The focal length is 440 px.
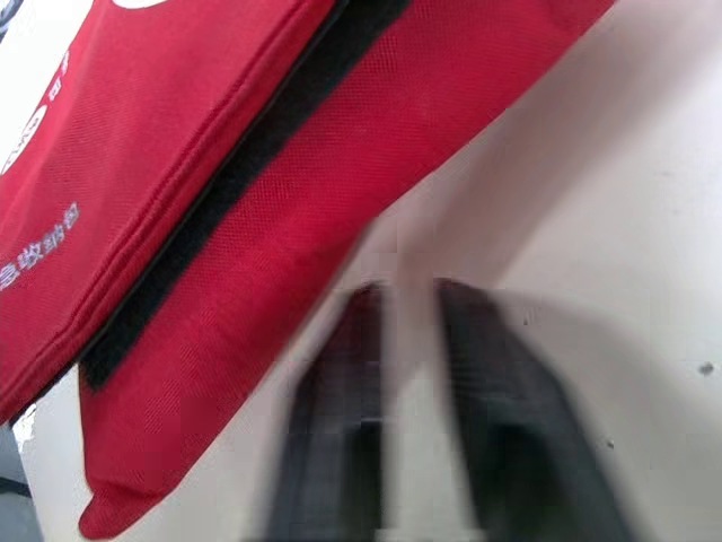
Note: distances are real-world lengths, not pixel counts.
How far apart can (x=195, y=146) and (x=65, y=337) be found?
4.6 cm

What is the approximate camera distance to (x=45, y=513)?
18.7 cm

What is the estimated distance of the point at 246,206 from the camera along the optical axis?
80 mm

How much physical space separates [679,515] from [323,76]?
0.09m

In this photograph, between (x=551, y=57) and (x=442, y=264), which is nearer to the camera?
(x=551, y=57)

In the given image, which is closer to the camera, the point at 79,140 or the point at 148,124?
the point at 148,124

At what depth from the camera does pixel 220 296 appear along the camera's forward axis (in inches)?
3.35

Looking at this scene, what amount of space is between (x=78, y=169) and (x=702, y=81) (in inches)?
5.46

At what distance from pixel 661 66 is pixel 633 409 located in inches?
2.73

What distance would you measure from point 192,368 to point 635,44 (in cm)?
11.6

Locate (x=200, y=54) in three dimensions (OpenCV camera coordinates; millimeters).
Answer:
(-30, -39, 80)

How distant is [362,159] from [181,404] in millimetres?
63

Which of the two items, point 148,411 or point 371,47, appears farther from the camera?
point 148,411

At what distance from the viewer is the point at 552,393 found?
6.4 cm

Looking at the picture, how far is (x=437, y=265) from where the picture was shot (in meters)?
0.11

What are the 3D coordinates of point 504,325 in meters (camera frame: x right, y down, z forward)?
(0.025, 0.010, 0.078)

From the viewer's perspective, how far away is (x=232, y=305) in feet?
0.28

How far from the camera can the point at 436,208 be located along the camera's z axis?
4.36 inches

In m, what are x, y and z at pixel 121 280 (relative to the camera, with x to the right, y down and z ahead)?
(-0.045, 0.002, 0.081)

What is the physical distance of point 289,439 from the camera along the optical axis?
0.06 metres

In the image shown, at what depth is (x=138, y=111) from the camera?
92mm
